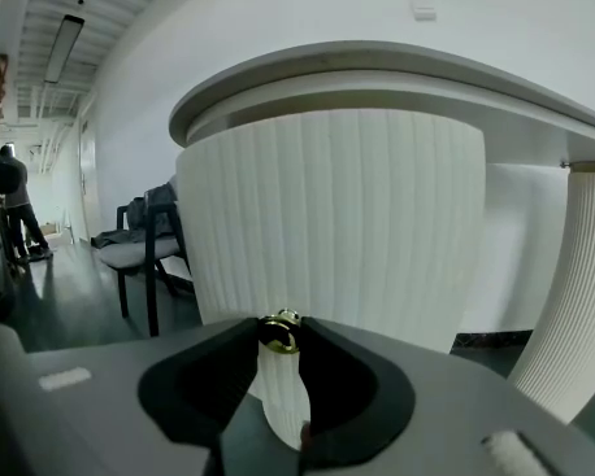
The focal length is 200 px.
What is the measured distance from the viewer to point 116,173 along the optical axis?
50.81 inches

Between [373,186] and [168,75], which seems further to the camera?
[168,75]

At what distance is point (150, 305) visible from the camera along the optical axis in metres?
0.626

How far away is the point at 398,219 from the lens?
10.2cm

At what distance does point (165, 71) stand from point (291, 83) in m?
1.466

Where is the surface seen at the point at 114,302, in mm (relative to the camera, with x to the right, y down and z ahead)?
(-1178, 454, 951)

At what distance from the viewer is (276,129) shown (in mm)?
95

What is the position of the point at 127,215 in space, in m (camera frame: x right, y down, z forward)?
(-0.923, -0.107, 0.843)

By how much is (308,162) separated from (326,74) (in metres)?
0.076

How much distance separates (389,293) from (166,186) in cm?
120.0

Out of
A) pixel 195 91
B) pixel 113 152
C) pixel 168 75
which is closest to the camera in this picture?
pixel 195 91

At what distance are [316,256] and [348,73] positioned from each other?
125mm

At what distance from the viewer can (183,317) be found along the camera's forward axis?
3.075 feet

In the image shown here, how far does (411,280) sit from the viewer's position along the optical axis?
0.109 metres

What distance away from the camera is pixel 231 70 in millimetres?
107

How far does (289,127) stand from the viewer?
0.310 feet

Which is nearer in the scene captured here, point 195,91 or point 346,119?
point 346,119

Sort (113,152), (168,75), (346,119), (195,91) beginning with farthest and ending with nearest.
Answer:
1. (113,152)
2. (168,75)
3. (195,91)
4. (346,119)

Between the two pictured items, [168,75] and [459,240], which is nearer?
[459,240]

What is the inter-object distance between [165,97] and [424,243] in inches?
58.19

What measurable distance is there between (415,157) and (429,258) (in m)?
0.059

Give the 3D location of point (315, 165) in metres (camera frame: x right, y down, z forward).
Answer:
(0.010, -0.038, 0.098)

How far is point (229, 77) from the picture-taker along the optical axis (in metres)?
0.110
